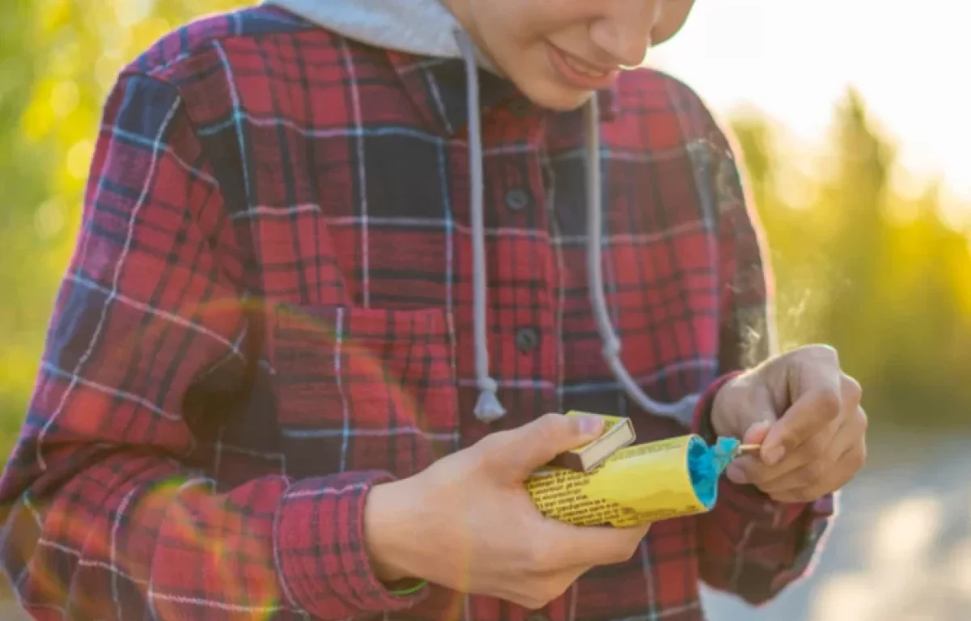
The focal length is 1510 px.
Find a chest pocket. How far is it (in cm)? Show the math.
Location: (362, 388)
Opposite edges: (273, 373), (455, 402)
Size in pixels = √((455 − 273)² + (402 − 373)²) = 184 px
Real size ≈ 11.6 cm
Distance = focal length × real size / size in pixels = 1510 × 11.6 / 184 = 95.2 cm
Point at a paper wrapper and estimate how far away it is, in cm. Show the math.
Location: (637, 483)
Opposite edges: (536, 503), (730, 460)
Size in pixels = √((730 − 536)² + (503 − 460)²) = 199 px
Real size ≈ 10.8 cm
Distance = focal length × real size / size in pixels = 1510 × 10.8 / 199 = 81.9 cm
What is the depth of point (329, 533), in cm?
87.9
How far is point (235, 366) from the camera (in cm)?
95.8
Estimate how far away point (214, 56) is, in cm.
96.6
